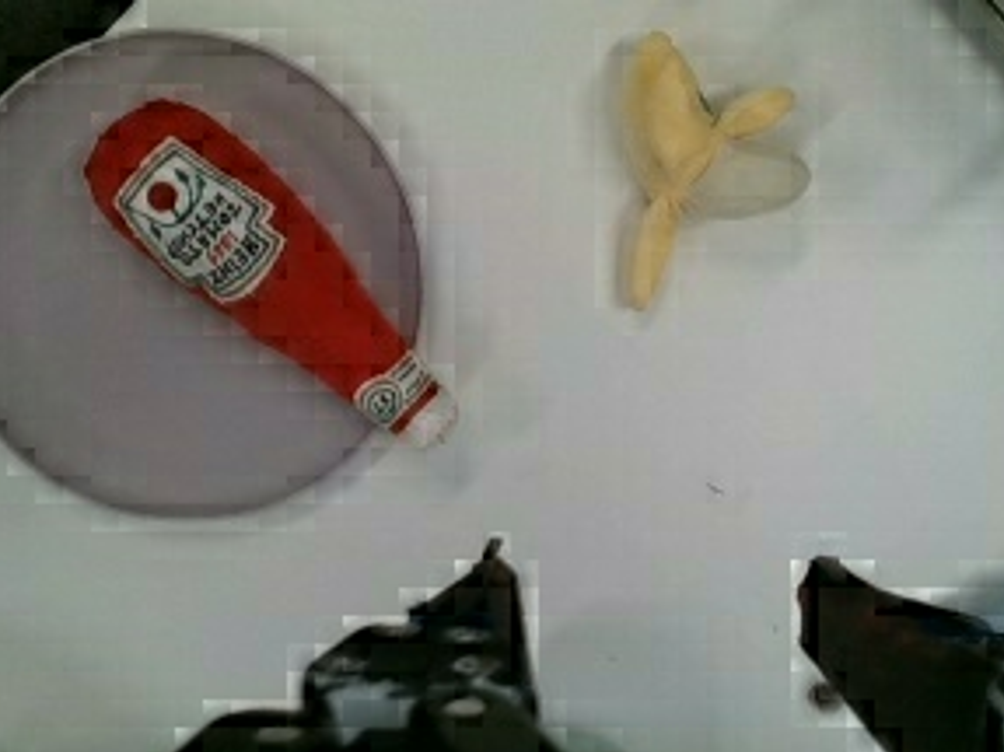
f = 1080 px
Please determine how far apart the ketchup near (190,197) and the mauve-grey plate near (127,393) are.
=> 0.105 meters.
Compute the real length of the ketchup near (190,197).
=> 0.212 meters.
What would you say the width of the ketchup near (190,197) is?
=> 0.060 meters.
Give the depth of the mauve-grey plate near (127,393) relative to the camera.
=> 0.541 meters.
